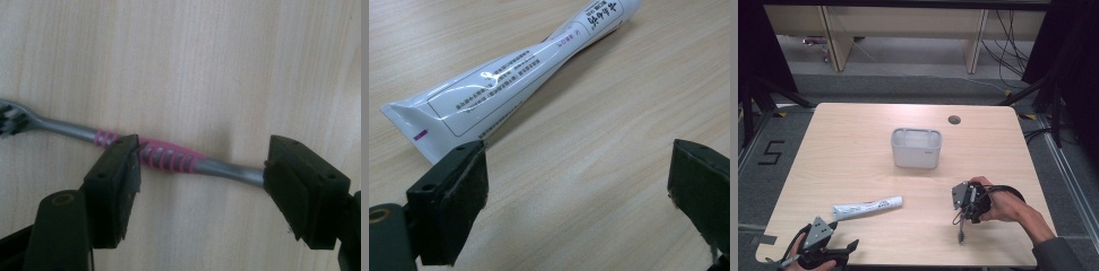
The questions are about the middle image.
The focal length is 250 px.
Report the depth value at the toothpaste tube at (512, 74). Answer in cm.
13.5 centimetres
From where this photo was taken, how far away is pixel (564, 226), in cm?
11.8 centimetres
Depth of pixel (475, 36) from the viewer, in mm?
194 millimetres
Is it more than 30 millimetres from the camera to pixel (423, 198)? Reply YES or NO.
YES
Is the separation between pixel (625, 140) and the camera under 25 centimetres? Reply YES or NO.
YES
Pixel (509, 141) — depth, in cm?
14.3 centimetres
